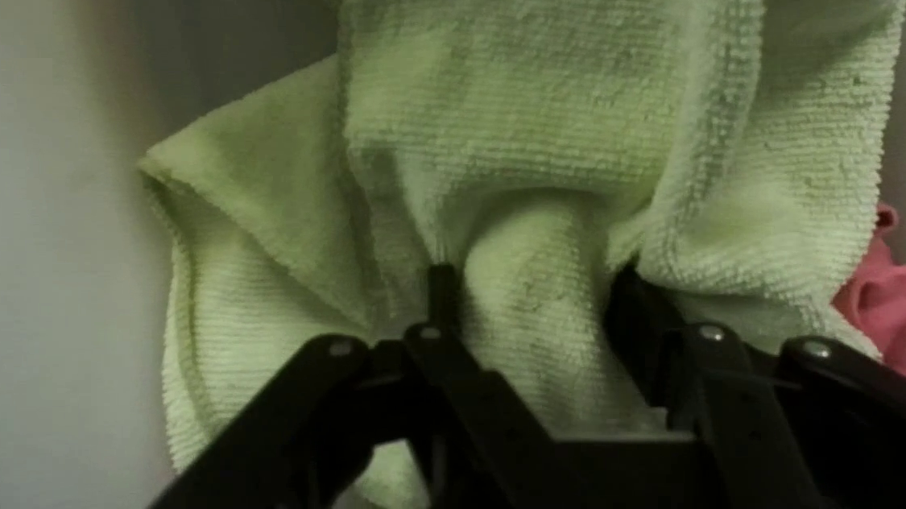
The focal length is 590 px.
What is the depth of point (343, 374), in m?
0.109
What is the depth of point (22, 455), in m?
0.127
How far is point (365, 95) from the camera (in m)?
0.144
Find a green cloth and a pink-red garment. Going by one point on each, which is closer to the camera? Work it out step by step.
Green cloth: pixel (592, 105), depth ~ 13.3 cm
Pink-red garment: pixel (889, 298), depth ~ 15.5 cm
Depths: 13.3 < 15.5
Closer: green cloth
